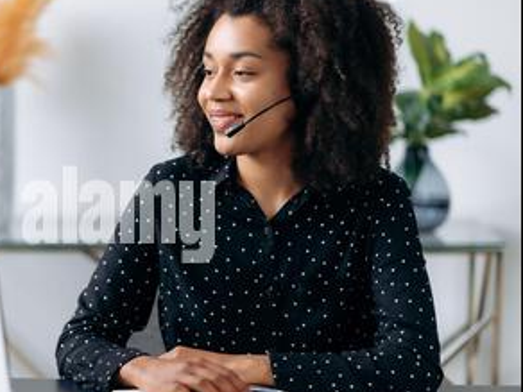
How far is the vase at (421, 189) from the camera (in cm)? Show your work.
Edge pixels: (410, 144), (437, 229)
Real size ≈ 16.3 cm
Size in the image = √((437 − 410)² + (229 − 144)²) = 89 px
Focal length ≈ 2150 px
Depth = focal length × real size ÷ size in the image = 2150 × 16.3 ÷ 89 = 393.8 cm
